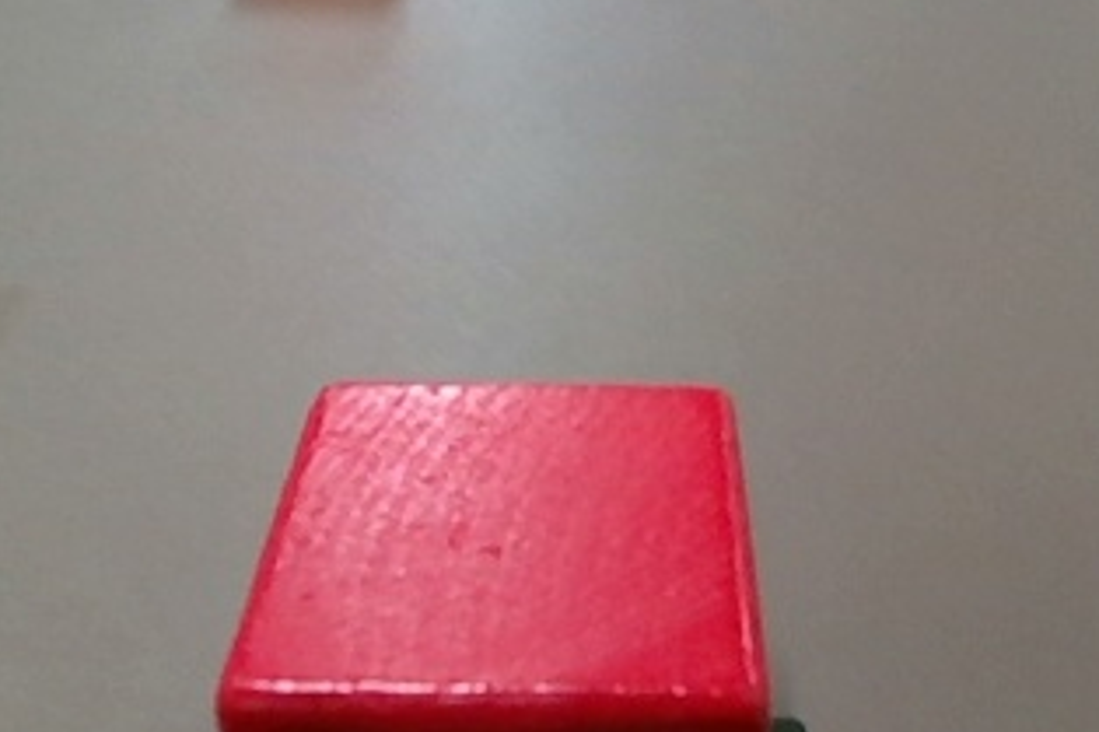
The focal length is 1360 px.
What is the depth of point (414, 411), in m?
0.155
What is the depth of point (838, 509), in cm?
21.8
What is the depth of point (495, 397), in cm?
15.7
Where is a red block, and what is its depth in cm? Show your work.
Location: (491, 705)
Endpoints: (218, 703), (768, 703)
Apparent span = 768 − 218 = 550 px
Physical span ≈ 4.9 cm
Depth = focal length × physical span ÷ apparent span = 1360 × 4.9 ÷ 550 = 12.1 cm
